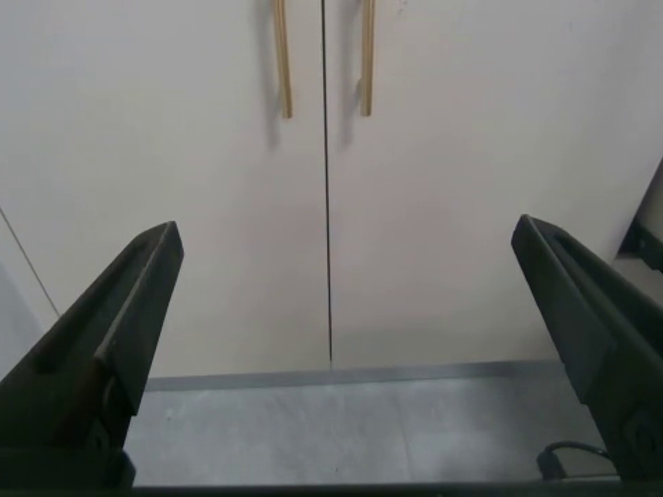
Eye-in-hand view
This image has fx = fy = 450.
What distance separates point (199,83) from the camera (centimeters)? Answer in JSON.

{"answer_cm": 45.6}

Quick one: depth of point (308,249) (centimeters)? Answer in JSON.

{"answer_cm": 60.1}

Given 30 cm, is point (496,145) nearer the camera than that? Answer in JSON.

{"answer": false}

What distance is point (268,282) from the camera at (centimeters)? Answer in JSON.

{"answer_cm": 63.5}

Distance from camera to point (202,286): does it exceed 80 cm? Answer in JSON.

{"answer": false}

